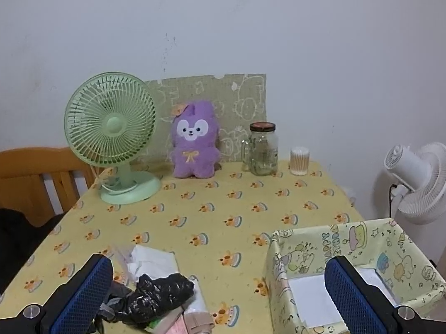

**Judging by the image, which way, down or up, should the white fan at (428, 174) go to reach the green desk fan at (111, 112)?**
up

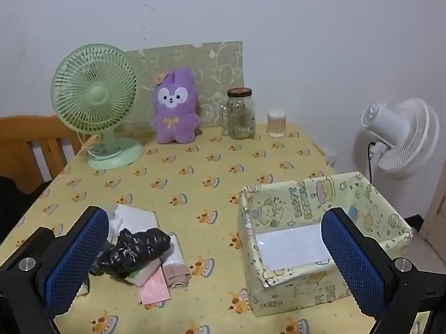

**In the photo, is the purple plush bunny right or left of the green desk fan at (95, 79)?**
right

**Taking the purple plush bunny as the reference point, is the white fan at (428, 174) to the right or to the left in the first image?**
right

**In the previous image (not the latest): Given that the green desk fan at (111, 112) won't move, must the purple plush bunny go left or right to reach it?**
left

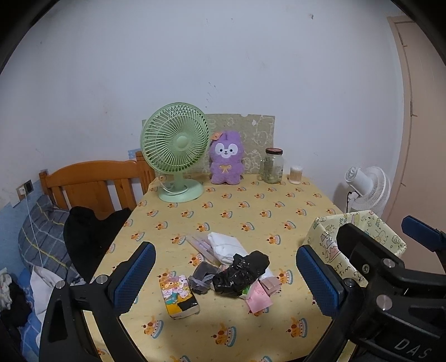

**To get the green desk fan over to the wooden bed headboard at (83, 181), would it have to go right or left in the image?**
left

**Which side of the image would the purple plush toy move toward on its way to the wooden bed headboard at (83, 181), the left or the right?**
left

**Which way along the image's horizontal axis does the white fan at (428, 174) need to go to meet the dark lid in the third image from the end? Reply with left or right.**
left

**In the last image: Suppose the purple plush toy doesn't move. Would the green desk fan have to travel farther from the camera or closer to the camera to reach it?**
farther

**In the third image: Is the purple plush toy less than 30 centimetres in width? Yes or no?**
yes

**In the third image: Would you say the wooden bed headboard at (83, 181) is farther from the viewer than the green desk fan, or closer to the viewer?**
farther

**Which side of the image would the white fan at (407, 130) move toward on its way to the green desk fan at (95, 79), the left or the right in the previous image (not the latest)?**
left

